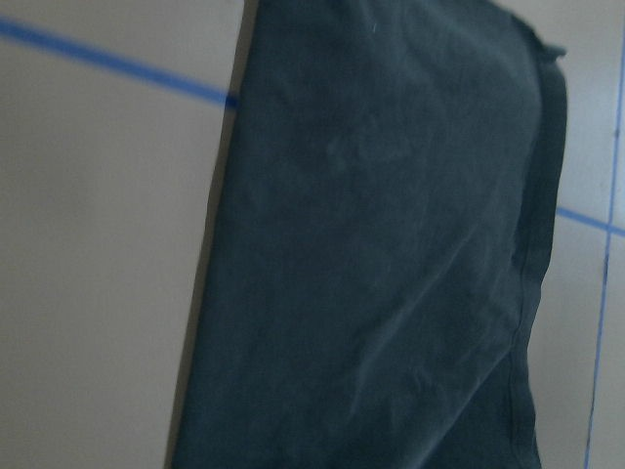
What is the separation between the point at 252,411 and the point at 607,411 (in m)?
0.56

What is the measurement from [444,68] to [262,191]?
0.660 ft

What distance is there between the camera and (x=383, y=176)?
0.35 metres

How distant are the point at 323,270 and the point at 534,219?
0.26 metres

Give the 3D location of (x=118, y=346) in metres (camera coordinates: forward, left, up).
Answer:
(0.249, 0.107, -0.060)

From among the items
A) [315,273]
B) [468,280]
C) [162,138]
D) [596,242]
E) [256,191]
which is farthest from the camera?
[596,242]

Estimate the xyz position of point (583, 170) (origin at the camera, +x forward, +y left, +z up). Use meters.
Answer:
(0.552, -0.329, 0.081)

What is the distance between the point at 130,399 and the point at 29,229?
106 millimetres

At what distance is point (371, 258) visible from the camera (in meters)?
0.35

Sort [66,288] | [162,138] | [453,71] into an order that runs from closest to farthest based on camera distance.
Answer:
[66,288] → [162,138] → [453,71]

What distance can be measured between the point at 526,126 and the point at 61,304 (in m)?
0.43

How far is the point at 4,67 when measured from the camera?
216 millimetres

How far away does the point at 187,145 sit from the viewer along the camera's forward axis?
0.27 meters

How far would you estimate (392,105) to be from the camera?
0.34m

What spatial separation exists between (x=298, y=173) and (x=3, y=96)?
16.5cm

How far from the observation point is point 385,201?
0.35 meters

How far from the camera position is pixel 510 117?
0.43 m

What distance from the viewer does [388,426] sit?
1.167ft

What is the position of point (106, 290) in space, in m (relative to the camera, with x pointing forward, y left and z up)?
(0.245, 0.111, -0.029)

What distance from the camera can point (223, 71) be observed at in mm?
280

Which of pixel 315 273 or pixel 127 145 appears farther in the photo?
pixel 315 273

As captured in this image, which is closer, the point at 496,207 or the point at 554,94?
the point at 496,207

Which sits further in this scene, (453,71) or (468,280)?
(468,280)
